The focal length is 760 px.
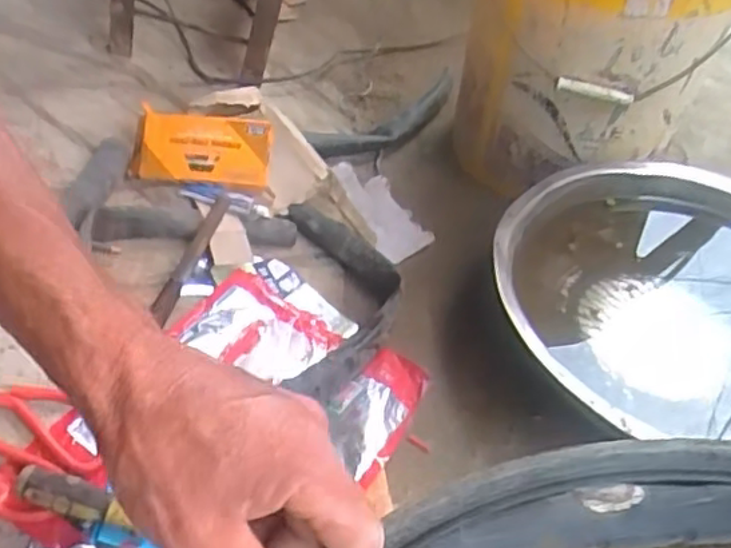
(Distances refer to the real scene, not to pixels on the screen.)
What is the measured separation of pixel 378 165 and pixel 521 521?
2.195ft

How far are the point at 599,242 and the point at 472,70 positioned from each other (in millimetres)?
247

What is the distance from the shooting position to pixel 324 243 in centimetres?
83.2

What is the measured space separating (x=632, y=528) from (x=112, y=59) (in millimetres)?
850

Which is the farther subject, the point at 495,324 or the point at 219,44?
the point at 219,44

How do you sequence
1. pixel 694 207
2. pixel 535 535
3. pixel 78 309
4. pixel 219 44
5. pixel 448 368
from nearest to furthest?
1. pixel 78 309
2. pixel 535 535
3. pixel 448 368
4. pixel 694 207
5. pixel 219 44

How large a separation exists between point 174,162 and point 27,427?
0.333m

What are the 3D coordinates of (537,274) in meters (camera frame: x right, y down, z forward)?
(0.176, 0.000, 0.786)

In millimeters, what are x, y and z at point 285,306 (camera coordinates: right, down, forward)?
(-79, 32, 755)

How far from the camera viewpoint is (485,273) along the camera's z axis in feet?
2.760

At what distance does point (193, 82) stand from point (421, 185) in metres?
0.332

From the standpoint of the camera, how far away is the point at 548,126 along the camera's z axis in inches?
34.77

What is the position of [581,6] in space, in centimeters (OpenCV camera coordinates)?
(22.1, -27.4, 77.8)

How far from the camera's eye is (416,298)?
84.4 centimetres

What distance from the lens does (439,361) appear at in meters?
0.785

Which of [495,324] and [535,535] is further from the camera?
[495,324]

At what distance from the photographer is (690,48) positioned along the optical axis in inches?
32.39

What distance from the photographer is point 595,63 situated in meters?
0.821

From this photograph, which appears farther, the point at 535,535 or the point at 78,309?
the point at 535,535

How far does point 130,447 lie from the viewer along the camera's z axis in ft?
0.923

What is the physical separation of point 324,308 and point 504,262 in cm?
18.7

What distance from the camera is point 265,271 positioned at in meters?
0.781

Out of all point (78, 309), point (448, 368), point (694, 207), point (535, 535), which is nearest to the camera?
point (78, 309)
